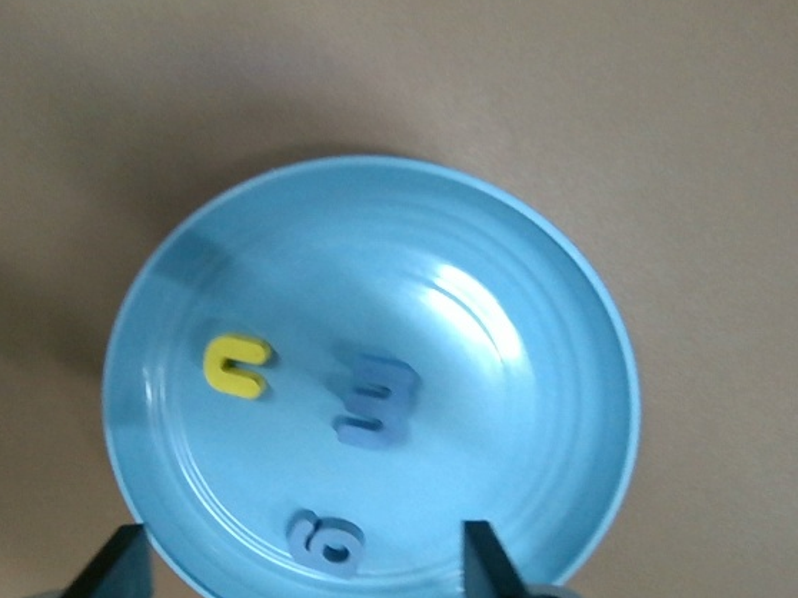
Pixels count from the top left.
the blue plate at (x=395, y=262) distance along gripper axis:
5 cm.
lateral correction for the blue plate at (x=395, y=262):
Right.
